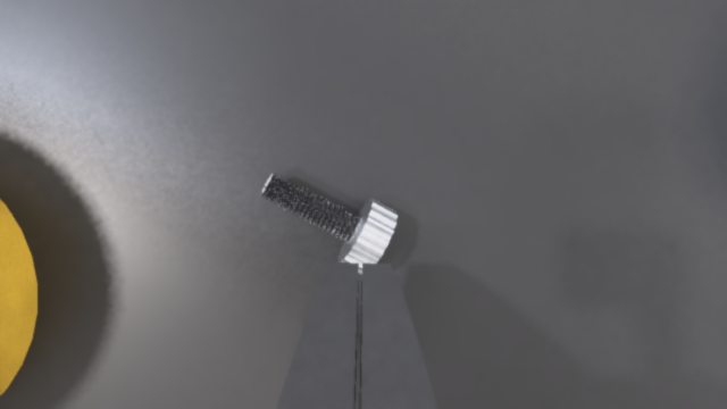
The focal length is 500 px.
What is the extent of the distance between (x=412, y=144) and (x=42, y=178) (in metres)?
0.123

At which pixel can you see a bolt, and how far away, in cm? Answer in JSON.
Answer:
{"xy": [354, 230], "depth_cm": 16.0}

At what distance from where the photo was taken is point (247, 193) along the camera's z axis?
0.171 metres

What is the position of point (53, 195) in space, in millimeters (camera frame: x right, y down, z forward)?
(-101, -3, 162)

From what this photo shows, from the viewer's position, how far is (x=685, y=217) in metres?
0.194

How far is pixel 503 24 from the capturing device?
0.588 ft

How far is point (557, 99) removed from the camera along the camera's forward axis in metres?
0.184

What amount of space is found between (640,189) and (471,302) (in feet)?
0.258

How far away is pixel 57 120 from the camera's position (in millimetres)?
161

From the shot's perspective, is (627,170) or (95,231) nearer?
(95,231)

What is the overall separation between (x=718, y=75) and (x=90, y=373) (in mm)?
254

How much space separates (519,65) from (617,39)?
40mm

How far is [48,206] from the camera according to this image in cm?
16.2

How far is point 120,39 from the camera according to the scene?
16.2cm

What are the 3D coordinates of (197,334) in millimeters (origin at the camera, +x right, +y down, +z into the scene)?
(-57, 45, 171)

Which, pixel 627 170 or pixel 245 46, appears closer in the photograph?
pixel 245 46

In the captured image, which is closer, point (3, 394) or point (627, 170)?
point (3, 394)

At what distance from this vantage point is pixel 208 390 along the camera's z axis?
173 mm
